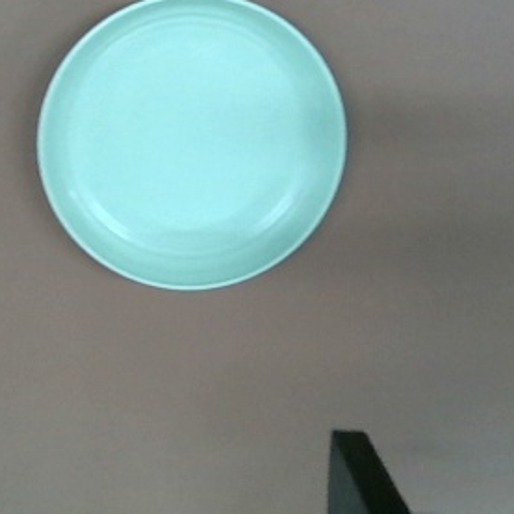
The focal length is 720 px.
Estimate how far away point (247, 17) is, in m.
0.448
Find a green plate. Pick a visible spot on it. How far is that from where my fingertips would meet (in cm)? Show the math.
Where the fingertips would meet: pixel (124, 446), depth ≈ 16.4 cm
Green plate: pixel (190, 140), depth ≈ 48.4 cm
Forward = object depth - fingertip depth = 48.4 - 16.4 = 32.0 cm
Right of the fingertips ≈ 2.3 cm
Down from the fingertips ≈ -9.0 cm
Distance = √(forward² + right² + down²) = √(32.0² + 2.3² + (-9.0)²) = 33.3 cm
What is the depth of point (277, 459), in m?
0.570
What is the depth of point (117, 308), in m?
0.525
